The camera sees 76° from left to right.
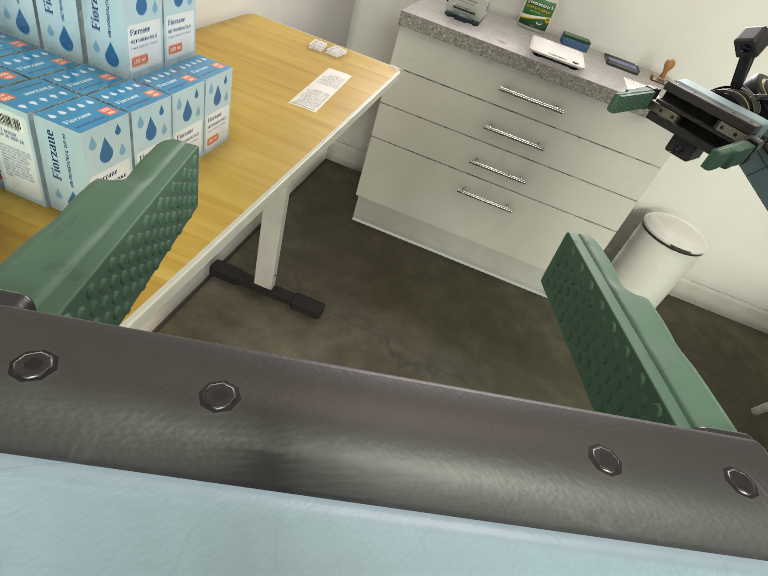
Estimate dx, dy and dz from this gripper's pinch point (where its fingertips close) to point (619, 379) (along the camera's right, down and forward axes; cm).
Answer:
(5.4, 4.2, -3.8)

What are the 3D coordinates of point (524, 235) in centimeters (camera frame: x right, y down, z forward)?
(50.3, -18.8, 176.8)

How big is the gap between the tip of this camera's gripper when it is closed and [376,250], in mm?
1755

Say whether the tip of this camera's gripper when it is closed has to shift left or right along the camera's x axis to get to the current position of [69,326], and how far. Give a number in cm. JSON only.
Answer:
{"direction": "left", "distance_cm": 3.9}

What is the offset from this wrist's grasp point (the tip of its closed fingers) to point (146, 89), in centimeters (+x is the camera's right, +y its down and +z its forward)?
(-26.8, -20.2, 40.5)

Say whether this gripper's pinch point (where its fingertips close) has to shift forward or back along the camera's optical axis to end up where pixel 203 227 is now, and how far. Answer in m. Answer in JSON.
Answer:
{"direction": "forward", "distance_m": 0.419}

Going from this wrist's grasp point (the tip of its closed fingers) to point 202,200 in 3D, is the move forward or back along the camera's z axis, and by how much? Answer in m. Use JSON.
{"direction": "forward", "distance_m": 0.456}

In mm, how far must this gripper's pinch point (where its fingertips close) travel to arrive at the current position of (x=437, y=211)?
1692

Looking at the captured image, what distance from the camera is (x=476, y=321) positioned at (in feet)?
5.732

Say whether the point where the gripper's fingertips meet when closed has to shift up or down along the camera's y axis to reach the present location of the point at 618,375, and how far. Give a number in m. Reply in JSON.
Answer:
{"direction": "down", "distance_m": 0.042}

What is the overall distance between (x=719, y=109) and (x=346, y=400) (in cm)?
64.9

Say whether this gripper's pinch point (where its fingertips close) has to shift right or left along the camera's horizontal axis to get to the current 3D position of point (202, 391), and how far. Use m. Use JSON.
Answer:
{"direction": "left", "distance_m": 0.022}

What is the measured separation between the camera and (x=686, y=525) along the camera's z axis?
61mm

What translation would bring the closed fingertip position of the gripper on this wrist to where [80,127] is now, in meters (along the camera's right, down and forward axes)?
(-0.287, -0.130, 0.315)

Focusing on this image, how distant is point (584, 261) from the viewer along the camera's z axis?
5.50 inches

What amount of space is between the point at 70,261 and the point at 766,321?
2726 millimetres

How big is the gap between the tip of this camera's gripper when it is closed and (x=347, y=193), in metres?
2.045

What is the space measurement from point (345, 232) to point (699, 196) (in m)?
1.418

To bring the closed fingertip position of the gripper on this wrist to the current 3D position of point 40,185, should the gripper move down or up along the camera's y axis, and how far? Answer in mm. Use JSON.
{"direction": "up", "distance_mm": 85}

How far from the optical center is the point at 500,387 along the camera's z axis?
5.065 feet
